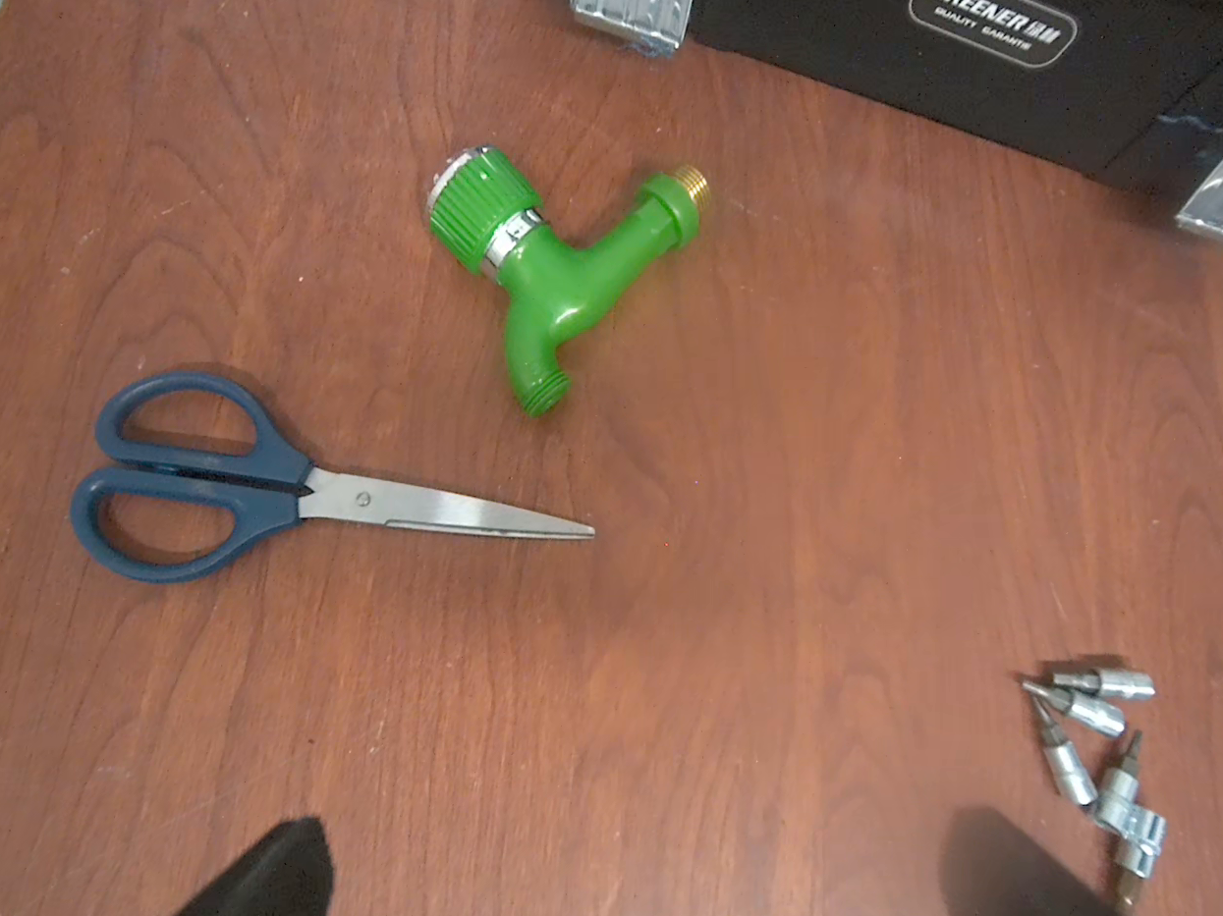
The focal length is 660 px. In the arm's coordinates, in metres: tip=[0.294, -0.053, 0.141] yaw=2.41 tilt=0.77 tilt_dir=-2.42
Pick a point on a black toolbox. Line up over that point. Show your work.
Black toolbox: pixel (988, 9)
Spot straight below the gripper: (602, 746)
Error right in the image ~ 0.135 m
Error up in the image ~ 0.236 m
Image right, in the arm's axes = (cos(yaw), sin(yaw)) = (cos(2.41), sin(2.41)) = (-0.744, 0.668)
Image up, in the arm's axes = (-sin(yaw), cos(yaw)) = (-0.668, -0.744)
Move = error right * image right + error up * image up = 0.135 * (-0.744, 0.668) + 0.236 * (-0.668, -0.744) = (-0.258, -0.085) m
New position = tip + move = (0.294, -0.053) + (-0.258, -0.085) = (0.036, -0.138) m
Length of the move = sqrt((-0.258)**2 + (-0.085)**2) = 0.272 m
Already lined up (within 0.02 m)? 0.272 >= 0.02, so no
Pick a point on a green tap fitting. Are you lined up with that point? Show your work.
Green tap fitting: pixel (561, 284)
Spot straight below the gripper: (602, 746)
Error right in the image ~ -0.017 m
Error up in the image ~ 0.145 m
Image right, in the arm's axes = (cos(yaw), sin(yaw)) = (cos(2.41), sin(2.41)) = (-0.744, 0.668)
Image up, in the arm's axes = (-sin(yaw), cos(yaw)) = (-0.668, -0.744)
Move = error right * image right + error up * image up = -0.017 * (-0.744, 0.668) + 0.145 * (-0.668, -0.744) = (-0.084, -0.119) m
New position = tip + move = (0.294, -0.053) + (-0.084, -0.119) = (0.210, -0.172) m
Length of the move = sqrt((-0.084)**2 + (-0.119)**2) = 0.146 m
Lined up (within 0.02 m)? 0.146 >= 0.02, so no
